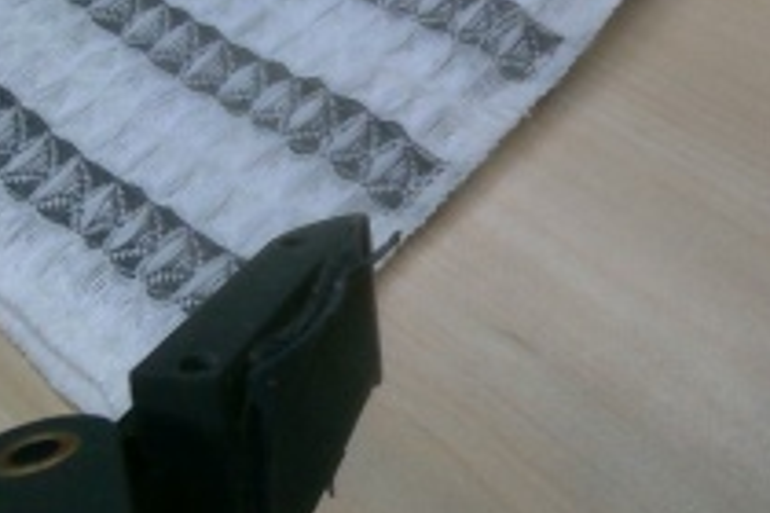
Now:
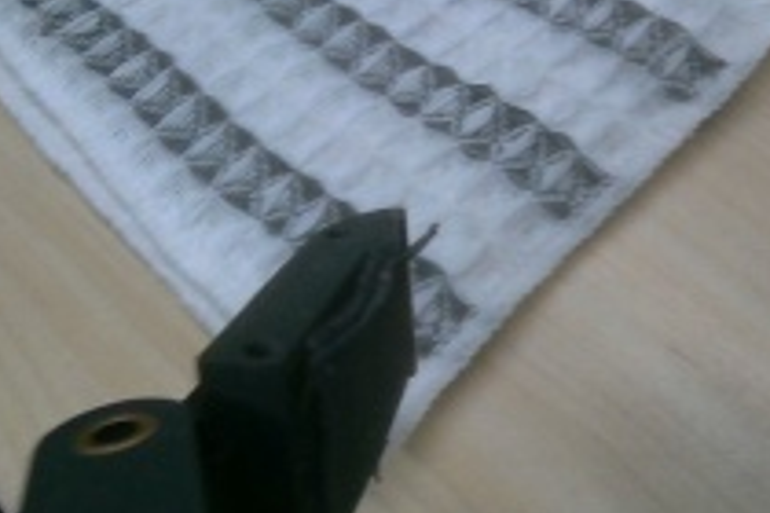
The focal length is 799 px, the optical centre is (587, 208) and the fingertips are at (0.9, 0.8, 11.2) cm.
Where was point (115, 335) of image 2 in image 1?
out of view
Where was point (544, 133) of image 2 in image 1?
[375, 122]
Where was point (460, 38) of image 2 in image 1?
[293, 32]
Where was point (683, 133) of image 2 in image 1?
[519, 112]
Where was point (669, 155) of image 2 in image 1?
[505, 136]
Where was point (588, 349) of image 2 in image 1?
[424, 342]
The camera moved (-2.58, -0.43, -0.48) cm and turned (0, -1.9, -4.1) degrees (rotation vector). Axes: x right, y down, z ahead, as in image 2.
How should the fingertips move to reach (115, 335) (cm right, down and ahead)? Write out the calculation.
In image 1: out of view, so can't triangulate
Estimated depth ≈ 14.7 cm
Right of the camera = (x − centre x) × depth / focal length = (115 − 587) × 14.7 / 799 = -8.7 cm
Down from the camera = (y − centre y) × depth / focal length = (335 − 208) × 14.7 / 799 = 2.3 cm
Offset = (right, down, depth) − fingertips = (-8.7, 2.3, 14.7) − (0.9, 0.8, 11.2) = (-9.6, 1.5, 3.5) cm
Would the fingertips close on that exact spot? no
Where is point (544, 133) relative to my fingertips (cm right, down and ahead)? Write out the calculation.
In image 1: (375, 122)
Lens distortion: small
Corrected for the turn = (375, 122) rotated by (0, 1.9, 4.1) degrees = (410, 109)
Shift in x = 410 − 544 = -134 px
Pixels from centre = 410 − 587 = -177 px
Depth = (focal length × move right − pixels from centre × move ahead) / shift = (799 × (-2.58) − (-177) × (-0.48)) / (-134) = (-2061.42 − 84.96) / (-134) = -2146.38 / (-134) = 16.0 cm
Right of the camera = (x − centre x) × depth / focal length = (544 − 587) × 16.0 / 799 = -0.9 cm
Down from the camera = (y − centre y) × depth / focal length = (133 − 208) × 16.0 / 799 = -1.5 cm
Offset = (right, down, depth) − fingertips = (-0.9, -1.5, 16.0) − (0.9, 0.8, 11.2) = (-1.8, -2.3, 4.8) cm
Would the fingertips close on that exact spot? no
